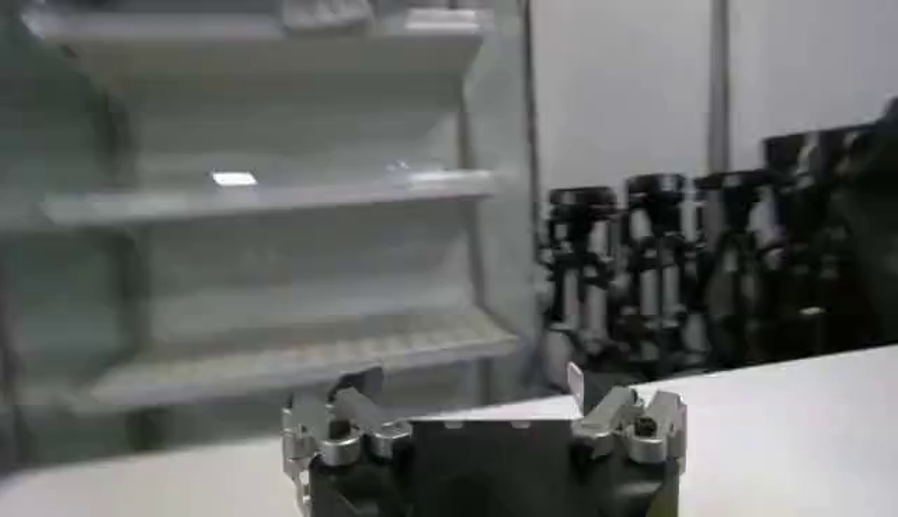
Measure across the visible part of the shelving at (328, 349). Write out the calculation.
Physical span ~ 87.6 cm
Edge pixels: (90, 385), (495, 325)
Span in the image = sqrt((495 - 90)**2 + (385 - 325)**2) = 409 px
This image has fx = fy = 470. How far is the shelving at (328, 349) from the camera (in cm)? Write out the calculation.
Depth = focal length * physical span / span in the image = 470 * 87.6 / 409 = 100.7 cm
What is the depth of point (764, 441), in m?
0.435
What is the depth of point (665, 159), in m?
1.739
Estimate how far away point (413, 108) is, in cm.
134.3
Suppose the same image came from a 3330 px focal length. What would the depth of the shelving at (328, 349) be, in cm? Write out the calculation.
Depth = focal length * physical span / span in the image = 3330 * 87.6 / 409 = 713.2 cm
